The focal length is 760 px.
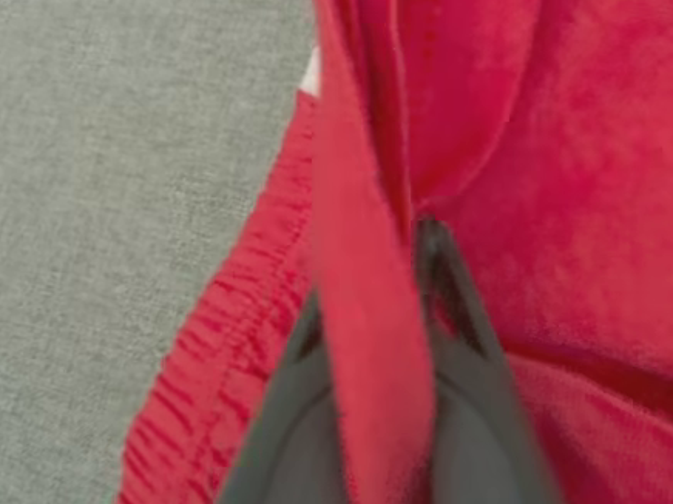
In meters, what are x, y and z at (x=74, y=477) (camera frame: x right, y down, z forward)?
(-0.064, 0.055, 0.193)

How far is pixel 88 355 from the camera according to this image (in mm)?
198

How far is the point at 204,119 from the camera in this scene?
19.8cm

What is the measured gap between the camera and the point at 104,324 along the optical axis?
19.8 centimetres

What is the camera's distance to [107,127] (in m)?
0.210

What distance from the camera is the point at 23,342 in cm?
20.7

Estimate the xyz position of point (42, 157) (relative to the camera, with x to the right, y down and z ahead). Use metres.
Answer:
(-0.083, -0.027, 0.217)

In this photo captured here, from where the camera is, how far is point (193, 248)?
7.53 inches

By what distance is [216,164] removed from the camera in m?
0.194

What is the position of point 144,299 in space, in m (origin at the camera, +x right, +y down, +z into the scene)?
(-0.048, 0.012, 0.194)

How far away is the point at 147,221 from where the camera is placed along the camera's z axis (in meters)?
0.199

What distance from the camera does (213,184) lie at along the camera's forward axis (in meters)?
0.193
